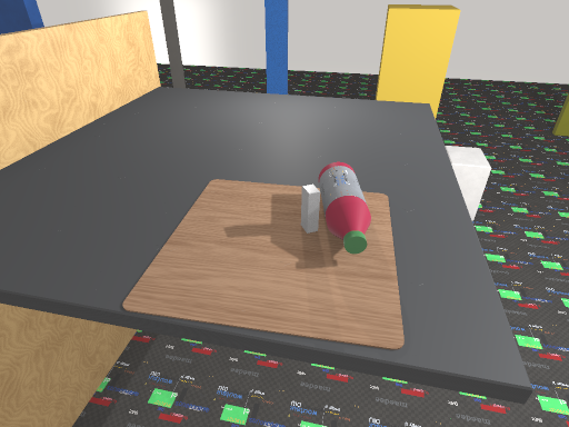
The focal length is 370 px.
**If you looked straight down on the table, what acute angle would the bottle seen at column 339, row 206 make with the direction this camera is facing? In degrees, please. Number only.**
1

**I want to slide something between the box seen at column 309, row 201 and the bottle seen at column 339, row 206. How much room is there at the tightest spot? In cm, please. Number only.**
0.9

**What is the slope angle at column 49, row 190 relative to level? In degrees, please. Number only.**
0

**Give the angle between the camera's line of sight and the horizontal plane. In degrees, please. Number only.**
33

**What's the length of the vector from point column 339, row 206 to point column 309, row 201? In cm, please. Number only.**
4.4

